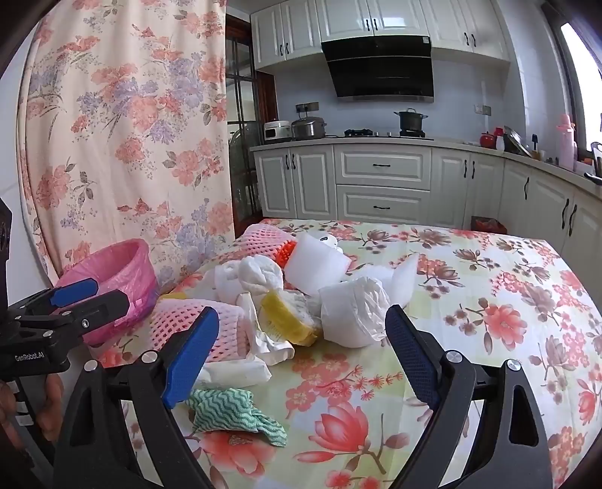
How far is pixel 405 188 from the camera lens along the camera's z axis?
1.53 metres

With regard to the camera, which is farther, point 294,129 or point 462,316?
point 294,129

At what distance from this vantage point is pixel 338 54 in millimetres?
1426

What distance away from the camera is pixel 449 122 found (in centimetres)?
151.3

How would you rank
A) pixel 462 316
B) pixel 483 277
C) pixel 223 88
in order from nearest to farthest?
pixel 462 316, pixel 483 277, pixel 223 88

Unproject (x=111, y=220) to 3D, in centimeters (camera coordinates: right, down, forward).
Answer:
(-47.7, -7.0, 43.3)

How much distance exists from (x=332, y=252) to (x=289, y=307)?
0.303 ft

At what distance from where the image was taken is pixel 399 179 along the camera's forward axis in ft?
5.00

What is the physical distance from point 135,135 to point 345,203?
5.183 feet

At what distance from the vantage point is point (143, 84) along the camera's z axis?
1.299 feet

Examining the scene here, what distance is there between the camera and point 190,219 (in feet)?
2.17

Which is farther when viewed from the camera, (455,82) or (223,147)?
(455,82)

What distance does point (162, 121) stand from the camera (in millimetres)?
499

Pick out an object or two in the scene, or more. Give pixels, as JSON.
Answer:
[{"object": "floral tablecloth", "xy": [508, 301]}]

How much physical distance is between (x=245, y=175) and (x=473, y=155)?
2.06 metres

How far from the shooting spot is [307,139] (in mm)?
1807

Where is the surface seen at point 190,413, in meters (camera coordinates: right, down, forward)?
(-0.112, 0.165, 0.168)

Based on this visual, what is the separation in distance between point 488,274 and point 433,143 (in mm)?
1362
